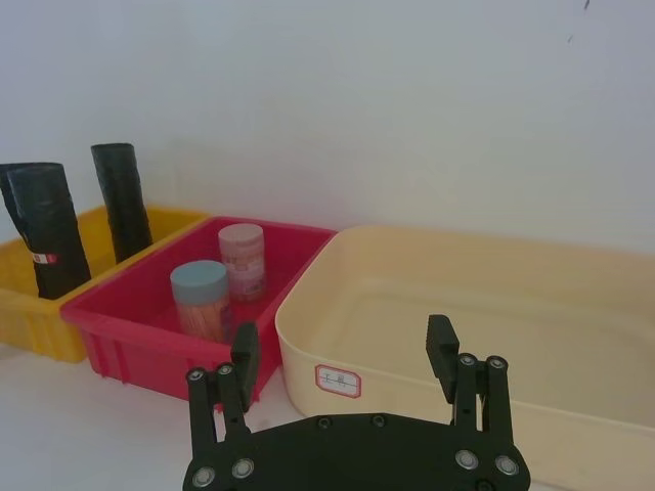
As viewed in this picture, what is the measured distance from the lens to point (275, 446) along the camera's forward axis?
0.361 ft

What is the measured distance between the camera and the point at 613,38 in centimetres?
34.2

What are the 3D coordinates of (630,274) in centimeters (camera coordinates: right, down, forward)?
(30.4, 2.9, 40.1)

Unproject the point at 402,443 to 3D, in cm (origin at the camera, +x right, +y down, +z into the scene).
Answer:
(2.0, 5.4, 10.8)

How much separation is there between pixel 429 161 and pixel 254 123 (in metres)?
0.21

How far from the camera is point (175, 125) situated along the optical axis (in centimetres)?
52.7

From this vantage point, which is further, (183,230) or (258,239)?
(183,230)

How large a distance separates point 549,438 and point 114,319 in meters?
0.32

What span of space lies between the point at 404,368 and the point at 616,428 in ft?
0.57

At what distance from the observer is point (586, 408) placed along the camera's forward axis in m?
0.32

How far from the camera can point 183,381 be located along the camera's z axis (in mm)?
319

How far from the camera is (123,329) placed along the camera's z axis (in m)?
0.31

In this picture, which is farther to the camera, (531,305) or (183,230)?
(183,230)

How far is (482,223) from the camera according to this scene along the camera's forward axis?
0.45 m

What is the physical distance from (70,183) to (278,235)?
38.6 cm

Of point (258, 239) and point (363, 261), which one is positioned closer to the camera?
point (258, 239)

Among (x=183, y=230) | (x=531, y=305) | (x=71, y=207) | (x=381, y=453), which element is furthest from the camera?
(x=183, y=230)

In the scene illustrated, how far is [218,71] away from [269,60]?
0.07 m

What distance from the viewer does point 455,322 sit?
16.47 inches

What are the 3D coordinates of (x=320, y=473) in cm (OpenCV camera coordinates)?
(-0.2, 5.8, 10.2)

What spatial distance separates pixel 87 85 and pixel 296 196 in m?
0.33

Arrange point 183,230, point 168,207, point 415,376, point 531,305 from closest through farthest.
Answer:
point 415,376, point 531,305, point 183,230, point 168,207

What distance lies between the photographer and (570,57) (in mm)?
358
